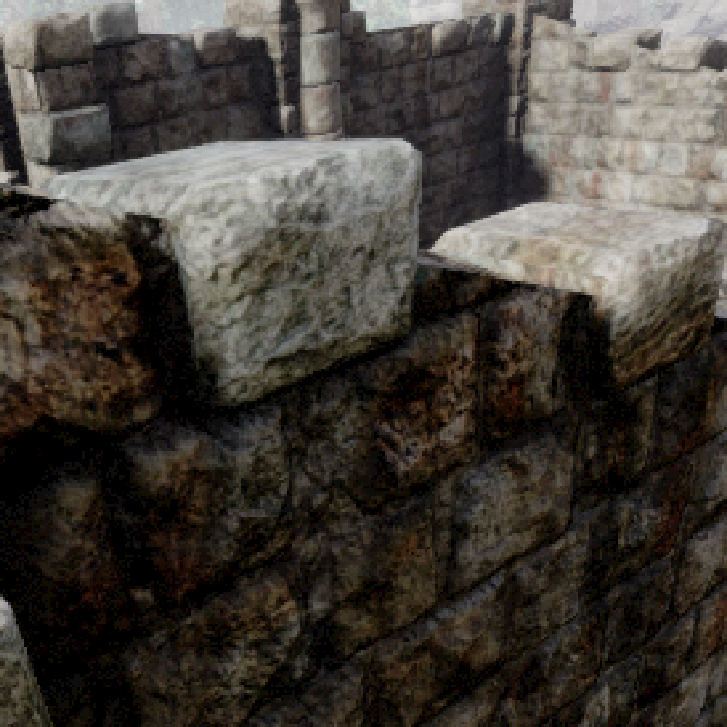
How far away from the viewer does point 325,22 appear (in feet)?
42.1

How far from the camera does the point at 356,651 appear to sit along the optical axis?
95.2 inches

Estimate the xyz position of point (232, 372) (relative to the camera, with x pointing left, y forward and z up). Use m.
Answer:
(0.28, 1.79, -0.03)

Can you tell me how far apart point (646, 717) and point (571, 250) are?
2.54 meters

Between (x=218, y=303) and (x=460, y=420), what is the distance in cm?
97

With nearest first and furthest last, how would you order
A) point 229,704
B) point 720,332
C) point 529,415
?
1. point 229,704
2. point 529,415
3. point 720,332

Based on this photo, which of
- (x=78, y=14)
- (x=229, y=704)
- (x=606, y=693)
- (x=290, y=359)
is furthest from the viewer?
(x=78, y=14)

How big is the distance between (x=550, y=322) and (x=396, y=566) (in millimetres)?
843

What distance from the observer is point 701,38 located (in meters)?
14.1

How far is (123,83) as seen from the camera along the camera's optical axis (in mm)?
11497

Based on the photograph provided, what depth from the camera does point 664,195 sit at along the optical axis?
14.9 metres

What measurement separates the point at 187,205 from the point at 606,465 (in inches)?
78.6

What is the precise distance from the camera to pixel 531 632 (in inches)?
122

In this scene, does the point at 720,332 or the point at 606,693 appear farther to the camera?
the point at 606,693

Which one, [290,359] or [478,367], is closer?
[290,359]

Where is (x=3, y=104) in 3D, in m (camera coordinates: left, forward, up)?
(4.21, 10.19, 2.93)

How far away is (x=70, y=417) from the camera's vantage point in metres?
1.61

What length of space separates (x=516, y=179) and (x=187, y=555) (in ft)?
51.2

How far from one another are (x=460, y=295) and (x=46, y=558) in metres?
1.26

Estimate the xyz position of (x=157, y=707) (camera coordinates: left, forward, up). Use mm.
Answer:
(503, 1927, -841)

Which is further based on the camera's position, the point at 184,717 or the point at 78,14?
the point at 78,14

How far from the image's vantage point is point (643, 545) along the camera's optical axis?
3530 millimetres

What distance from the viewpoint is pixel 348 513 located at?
224cm
